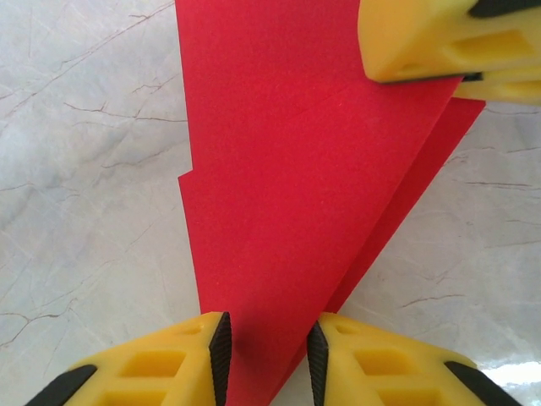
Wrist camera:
How far back from the lens is the folded red paper at x=287, y=168?
Answer: 4.0 inches.
Which of the spot at x=72, y=60 or the spot at x=447, y=299 is the shorter distance from the camera?
Answer: The spot at x=447, y=299.
What distance separates the spot at x=229, y=172 from the camera?
Answer: 4.4 inches.
I want the one farther from the camera, the spot at x=289, y=293 or the spot at x=62, y=127.
Answer: The spot at x=62, y=127.
In this picture, how far from the camera is the spot at x=492, y=260?
Answer: 3.9 inches.
Where along the depth axis is the spot at x=254, y=33, counting from the camera?
Answer: 4.4 inches.
